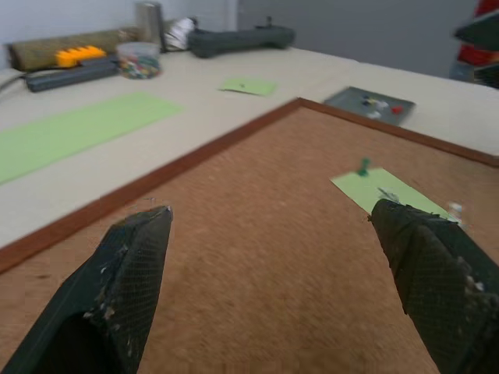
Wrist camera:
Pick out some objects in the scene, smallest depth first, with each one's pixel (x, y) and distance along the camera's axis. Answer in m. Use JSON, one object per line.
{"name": "brown rolled mat", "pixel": [270, 267], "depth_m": 0.167}
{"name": "long green paper", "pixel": [365, 192], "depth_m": 0.226}
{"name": "green push pin", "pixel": [362, 171], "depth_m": 0.247}
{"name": "gray tray", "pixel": [350, 99], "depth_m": 0.409}
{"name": "small green paper", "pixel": [259, 87], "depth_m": 0.446}
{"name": "clear plastic container", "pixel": [137, 60], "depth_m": 0.449}
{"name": "brown rolled mat", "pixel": [34, 54], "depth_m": 0.465}
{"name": "yellow tool", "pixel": [70, 58], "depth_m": 0.479}
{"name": "silver metal cylinder", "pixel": [150, 19], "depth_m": 0.567}

